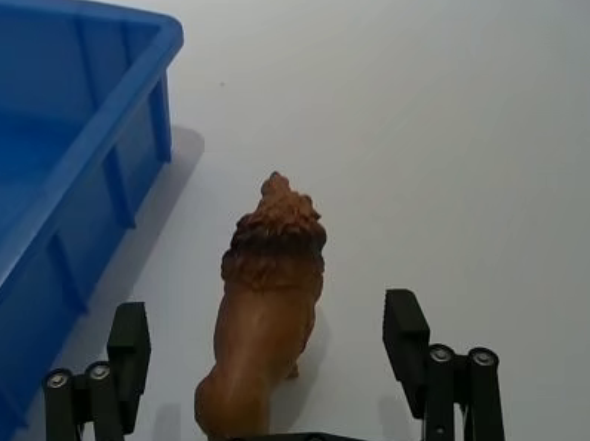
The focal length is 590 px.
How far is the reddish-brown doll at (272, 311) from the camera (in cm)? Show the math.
Actual size ~ 3.1 cm
Opposite edges: (221, 301), (315, 321)
Size in pixels = sqrt((315 - 221)**2 + (321 - 301)**2) = 96 px
Depth = focal length * actual size / size in pixels = 590 * 3.1 / 96 = 19.1 cm
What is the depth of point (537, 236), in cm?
27.4
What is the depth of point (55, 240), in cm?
19.7
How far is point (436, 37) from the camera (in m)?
0.399
